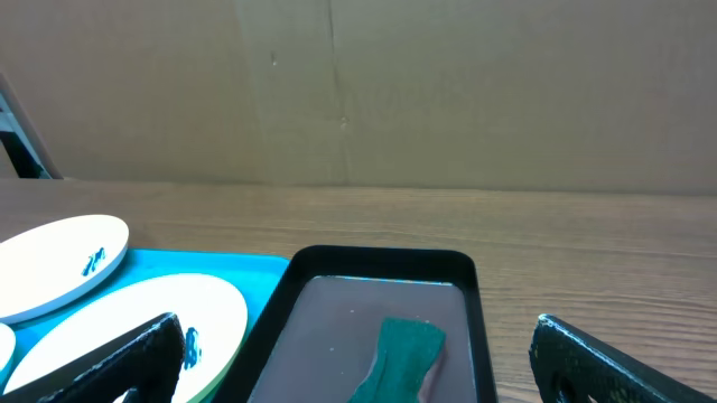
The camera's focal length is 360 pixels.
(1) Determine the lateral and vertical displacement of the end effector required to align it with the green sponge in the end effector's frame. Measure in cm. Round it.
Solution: Right by 3cm and down by 15cm
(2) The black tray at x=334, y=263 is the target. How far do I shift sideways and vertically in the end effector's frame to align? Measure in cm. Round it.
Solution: Left by 2cm and down by 16cm
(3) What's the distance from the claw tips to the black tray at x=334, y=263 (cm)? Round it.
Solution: About 31cm
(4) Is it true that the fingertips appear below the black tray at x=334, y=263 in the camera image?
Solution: Yes
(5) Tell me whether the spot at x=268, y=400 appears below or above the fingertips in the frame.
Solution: Below
